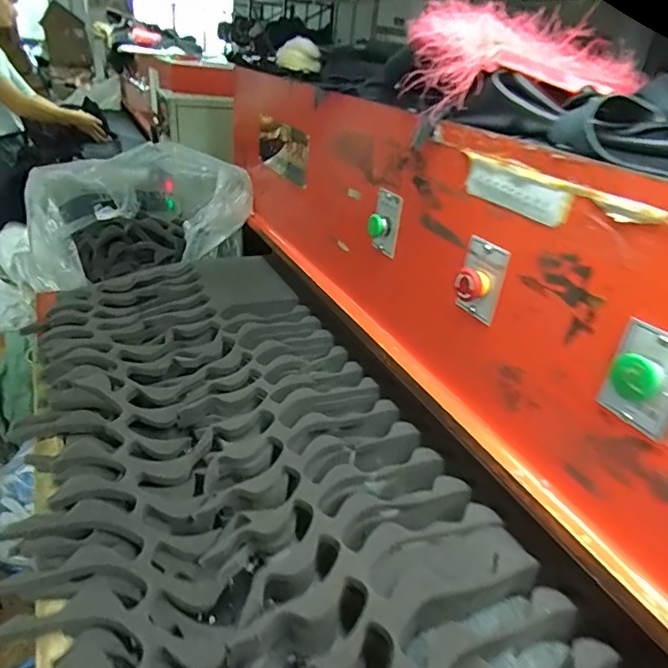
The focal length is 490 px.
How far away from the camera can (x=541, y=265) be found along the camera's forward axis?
491 mm

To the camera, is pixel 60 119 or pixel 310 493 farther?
pixel 60 119

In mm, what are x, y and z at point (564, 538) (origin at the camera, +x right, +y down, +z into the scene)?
(232, 206, 489)

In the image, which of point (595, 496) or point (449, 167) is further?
point (449, 167)

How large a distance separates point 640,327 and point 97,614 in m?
0.551

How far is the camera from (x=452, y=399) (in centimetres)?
64.5

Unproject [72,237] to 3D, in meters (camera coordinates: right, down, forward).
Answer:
(-0.597, -0.221, 1.147)

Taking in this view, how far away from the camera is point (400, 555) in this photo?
0.517 m

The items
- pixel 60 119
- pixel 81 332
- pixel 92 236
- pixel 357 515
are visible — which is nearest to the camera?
pixel 357 515

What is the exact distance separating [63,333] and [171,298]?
0.669 ft

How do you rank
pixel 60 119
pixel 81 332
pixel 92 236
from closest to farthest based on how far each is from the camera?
1. pixel 81 332
2. pixel 92 236
3. pixel 60 119

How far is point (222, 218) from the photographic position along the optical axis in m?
1.220

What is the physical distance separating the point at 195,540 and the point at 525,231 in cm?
49.0

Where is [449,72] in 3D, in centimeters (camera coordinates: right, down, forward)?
(12.6, -28.6, 53.5)

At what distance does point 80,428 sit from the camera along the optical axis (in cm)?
69.5

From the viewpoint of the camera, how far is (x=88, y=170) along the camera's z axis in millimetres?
1150

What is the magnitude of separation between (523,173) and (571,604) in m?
0.434

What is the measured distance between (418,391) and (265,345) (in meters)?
0.306

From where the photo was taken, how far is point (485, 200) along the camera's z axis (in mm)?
553

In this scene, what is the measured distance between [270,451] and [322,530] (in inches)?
5.86

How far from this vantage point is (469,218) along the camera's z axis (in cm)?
58.3

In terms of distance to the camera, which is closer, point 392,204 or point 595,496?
point 595,496

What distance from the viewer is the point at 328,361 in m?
0.849
